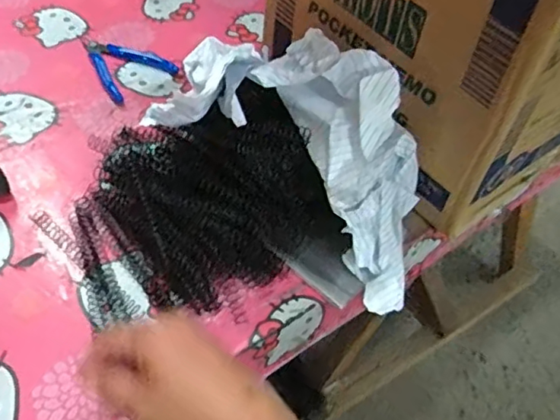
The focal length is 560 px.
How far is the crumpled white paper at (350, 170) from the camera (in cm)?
48.2
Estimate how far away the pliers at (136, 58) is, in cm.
66.7
